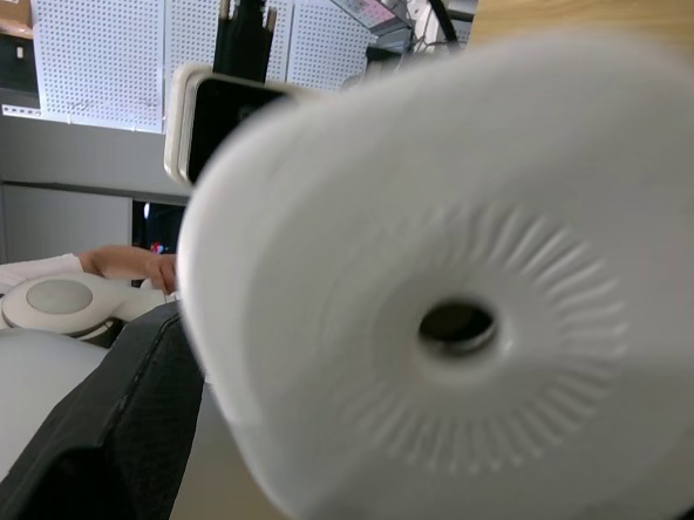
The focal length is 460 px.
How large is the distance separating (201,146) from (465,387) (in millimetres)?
130

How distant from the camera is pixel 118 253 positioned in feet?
2.933

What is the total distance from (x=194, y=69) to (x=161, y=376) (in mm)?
114

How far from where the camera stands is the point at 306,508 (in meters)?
0.061

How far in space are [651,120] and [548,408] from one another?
35mm

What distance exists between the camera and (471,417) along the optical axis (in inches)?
2.26

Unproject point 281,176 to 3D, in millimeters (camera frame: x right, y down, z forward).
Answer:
(-7, -9, 50)

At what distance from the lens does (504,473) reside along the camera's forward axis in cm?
5.8

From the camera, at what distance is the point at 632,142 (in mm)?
47

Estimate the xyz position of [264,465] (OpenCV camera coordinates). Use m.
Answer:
(-0.011, 0.027, 0.059)

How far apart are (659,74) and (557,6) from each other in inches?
17.63

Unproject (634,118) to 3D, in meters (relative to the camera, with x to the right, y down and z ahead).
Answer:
(0.030, -0.015, 0.047)

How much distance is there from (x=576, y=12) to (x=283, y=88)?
33.8 cm

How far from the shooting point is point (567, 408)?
0.057 metres

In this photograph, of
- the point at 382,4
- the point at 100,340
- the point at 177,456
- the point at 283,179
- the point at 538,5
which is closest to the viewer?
the point at 283,179

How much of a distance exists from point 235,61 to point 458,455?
151mm

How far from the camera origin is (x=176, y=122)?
0.153 meters

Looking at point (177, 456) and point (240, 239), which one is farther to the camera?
point (177, 456)

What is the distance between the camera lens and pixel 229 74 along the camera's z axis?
0.158 metres

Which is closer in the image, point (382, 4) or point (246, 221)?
point (246, 221)

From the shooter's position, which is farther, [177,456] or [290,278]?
[177,456]

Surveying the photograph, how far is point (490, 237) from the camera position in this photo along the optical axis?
5.1 centimetres

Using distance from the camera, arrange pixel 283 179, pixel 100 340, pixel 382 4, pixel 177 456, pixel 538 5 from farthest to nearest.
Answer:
pixel 382 4 > pixel 538 5 > pixel 100 340 > pixel 177 456 > pixel 283 179
